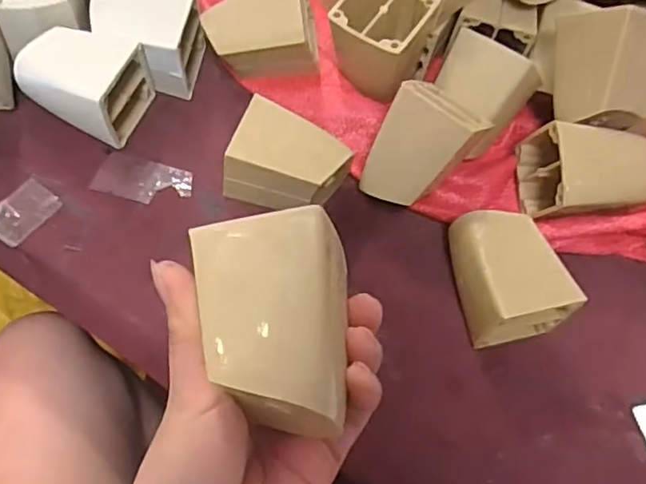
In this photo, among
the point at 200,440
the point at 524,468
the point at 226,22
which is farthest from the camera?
the point at 226,22

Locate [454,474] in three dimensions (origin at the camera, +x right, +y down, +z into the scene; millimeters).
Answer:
(78, 137, 367)

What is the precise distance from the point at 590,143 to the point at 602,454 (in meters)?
0.193

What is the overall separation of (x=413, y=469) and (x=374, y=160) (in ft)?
0.632

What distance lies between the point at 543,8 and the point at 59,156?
0.371 meters

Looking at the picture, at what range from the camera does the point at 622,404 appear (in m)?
0.401

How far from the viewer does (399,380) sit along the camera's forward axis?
0.386 meters

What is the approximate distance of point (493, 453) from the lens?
0.377 meters

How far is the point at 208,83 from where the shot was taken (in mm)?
467

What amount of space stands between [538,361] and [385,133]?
17.9cm

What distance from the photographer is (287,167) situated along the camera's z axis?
0.391 metres

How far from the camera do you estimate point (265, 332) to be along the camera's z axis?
0.708 ft

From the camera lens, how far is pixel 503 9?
18.06 inches

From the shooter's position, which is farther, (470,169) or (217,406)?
(470,169)

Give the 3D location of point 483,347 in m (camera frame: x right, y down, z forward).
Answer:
(0.103, 0.068, 0.403)

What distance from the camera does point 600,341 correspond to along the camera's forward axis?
0.416 meters

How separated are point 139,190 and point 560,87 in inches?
11.69

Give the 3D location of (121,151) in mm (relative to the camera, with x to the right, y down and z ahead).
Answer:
(-147, -66, 436)

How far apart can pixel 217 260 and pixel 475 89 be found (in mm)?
257

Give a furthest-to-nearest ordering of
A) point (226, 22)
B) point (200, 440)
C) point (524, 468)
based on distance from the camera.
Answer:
point (226, 22)
point (524, 468)
point (200, 440)

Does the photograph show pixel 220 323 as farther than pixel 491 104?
No

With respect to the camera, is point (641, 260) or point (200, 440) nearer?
point (200, 440)

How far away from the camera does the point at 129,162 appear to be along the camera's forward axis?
435 mm
